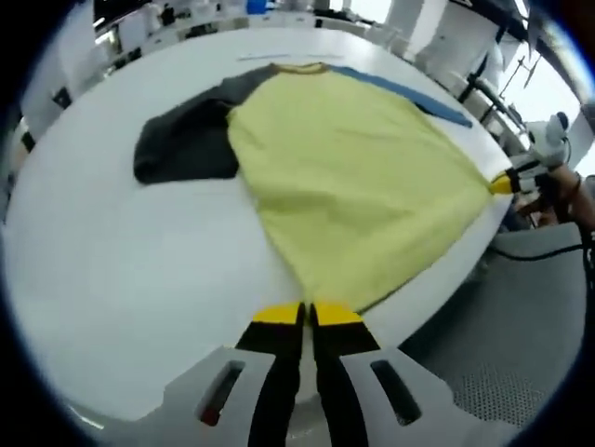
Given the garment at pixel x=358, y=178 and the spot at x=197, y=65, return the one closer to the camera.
The garment at pixel x=358, y=178
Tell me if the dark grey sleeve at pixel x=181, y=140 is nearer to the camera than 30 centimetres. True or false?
True
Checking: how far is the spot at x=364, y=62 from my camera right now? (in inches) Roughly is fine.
17 inches
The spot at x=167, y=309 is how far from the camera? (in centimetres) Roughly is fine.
12 centimetres
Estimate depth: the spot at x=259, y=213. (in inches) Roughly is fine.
7 inches
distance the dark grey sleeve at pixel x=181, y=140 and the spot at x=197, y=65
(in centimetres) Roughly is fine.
33 centimetres
